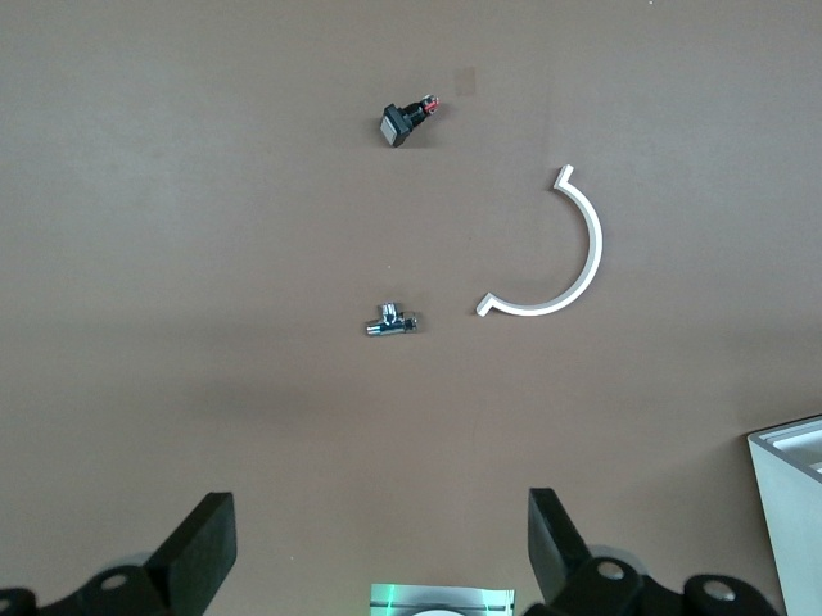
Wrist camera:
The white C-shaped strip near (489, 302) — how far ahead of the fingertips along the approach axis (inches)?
Roughly 16.5 in ahead of the tips.
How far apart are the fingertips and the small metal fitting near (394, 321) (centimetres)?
Around 42.2 cm to the small metal fitting near (394, 321).
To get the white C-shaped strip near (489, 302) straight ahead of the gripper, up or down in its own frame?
In the gripper's frame, the vertical direction toward the white C-shaped strip near (489, 302) is up.
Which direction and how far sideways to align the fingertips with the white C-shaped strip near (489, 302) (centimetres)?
Should be 9.6 cm right.
